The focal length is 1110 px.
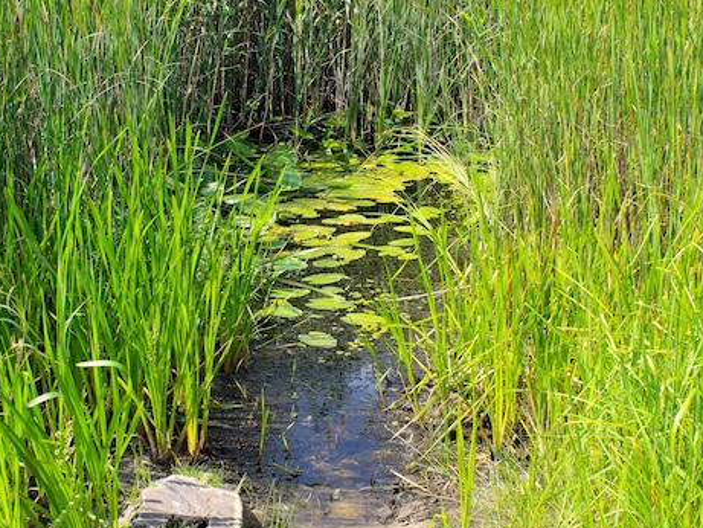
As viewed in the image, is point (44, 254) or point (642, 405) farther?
point (44, 254)

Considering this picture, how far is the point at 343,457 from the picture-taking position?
2.99m

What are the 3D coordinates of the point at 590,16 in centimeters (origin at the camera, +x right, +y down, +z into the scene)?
(68, -71, 320)

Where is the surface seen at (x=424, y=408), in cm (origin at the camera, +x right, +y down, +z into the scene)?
(20, 39, 305)

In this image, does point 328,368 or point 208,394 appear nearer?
point 208,394

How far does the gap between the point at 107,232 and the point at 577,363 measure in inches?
45.3

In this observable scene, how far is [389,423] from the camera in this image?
3.16 meters

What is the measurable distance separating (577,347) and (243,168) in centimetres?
279

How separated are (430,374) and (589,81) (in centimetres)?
92

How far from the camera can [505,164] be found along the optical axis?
345 centimetres

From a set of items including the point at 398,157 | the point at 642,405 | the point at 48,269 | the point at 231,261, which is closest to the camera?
the point at 642,405

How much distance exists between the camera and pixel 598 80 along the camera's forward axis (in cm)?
314

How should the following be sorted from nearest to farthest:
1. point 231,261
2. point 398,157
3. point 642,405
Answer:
point 642,405, point 231,261, point 398,157

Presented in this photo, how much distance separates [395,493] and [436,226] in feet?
5.98

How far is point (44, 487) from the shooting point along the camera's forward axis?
2033 mm

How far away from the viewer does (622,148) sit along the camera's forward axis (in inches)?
125

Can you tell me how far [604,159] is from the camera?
3087 mm

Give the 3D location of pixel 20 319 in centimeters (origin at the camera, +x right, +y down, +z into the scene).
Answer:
(-79, 13, 263)

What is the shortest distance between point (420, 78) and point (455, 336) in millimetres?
2002

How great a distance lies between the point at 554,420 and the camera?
255cm

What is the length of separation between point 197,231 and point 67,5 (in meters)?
0.85

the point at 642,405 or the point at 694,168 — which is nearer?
the point at 642,405

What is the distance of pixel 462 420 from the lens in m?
3.09
